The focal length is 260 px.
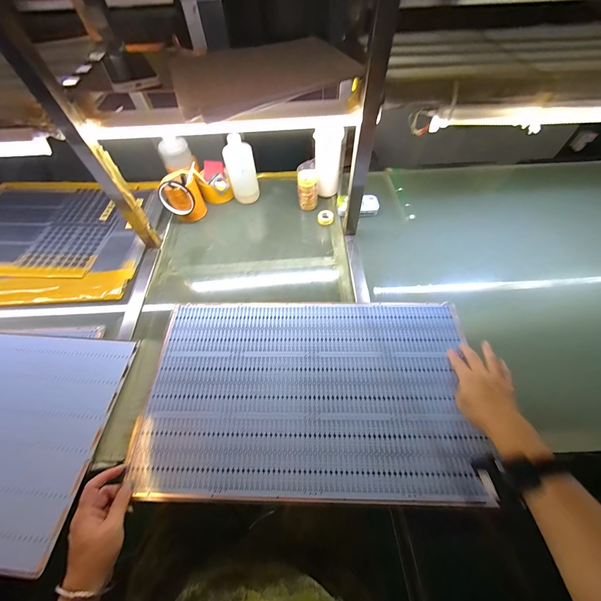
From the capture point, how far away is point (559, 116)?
45.4 centimetres

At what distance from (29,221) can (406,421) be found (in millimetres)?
1019

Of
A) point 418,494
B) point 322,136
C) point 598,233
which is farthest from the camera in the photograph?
point 598,233

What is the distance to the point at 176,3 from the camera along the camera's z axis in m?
1.02

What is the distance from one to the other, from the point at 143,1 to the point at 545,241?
164.7 cm

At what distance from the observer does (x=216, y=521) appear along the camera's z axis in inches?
18.56

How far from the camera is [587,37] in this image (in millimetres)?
547

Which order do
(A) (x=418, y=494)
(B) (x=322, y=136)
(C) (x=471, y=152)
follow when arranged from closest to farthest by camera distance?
1. (A) (x=418, y=494)
2. (B) (x=322, y=136)
3. (C) (x=471, y=152)

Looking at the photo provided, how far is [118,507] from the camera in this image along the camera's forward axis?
14.91 inches

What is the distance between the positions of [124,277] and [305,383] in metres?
0.48

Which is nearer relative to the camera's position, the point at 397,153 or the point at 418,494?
the point at 418,494

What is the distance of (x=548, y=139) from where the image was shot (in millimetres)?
1550

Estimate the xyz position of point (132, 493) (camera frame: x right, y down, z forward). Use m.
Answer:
(-0.255, 0.293, 0.401)

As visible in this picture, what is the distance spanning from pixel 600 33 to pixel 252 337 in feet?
3.17

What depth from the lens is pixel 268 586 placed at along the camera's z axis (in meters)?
0.38

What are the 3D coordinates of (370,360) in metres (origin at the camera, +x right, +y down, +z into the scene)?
(0.133, 0.114, 0.501)

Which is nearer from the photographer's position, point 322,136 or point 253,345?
point 253,345

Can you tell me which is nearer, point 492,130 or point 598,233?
point 598,233

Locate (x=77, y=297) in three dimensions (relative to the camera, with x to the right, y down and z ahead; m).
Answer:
(-0.492, -0.006, 0.582)

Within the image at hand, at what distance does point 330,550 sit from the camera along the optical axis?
422mm

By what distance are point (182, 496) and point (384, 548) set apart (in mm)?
727

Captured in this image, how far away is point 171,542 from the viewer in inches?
17.80

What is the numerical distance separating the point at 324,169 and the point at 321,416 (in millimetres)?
593
